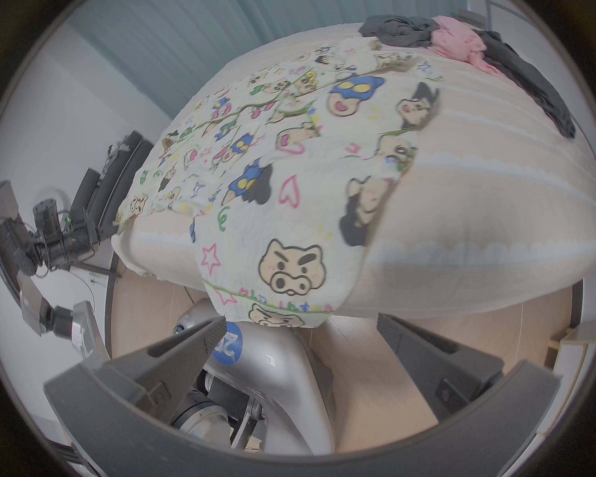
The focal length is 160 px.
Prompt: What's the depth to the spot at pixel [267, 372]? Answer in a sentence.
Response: The distance from the camera to the spot at pixel [267, 372] comes out to 0.252 m.

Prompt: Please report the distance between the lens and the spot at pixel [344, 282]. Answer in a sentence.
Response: From where the picture was taken, the spot at pixel [344, 282] is about 0.101 m away.

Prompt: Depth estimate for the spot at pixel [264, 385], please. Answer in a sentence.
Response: Judging by eye, the spot at pixel [264, 385] is 0.240 m from the camera.

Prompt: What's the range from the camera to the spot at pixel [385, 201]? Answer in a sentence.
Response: The distance from the camera to the spot at pixel [385, 201] comes out to 0.102 m.

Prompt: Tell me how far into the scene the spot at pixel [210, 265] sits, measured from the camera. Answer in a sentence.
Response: Relative to the camera, the spot at pixel [210, 265] sits at a depth of 0.140 m.

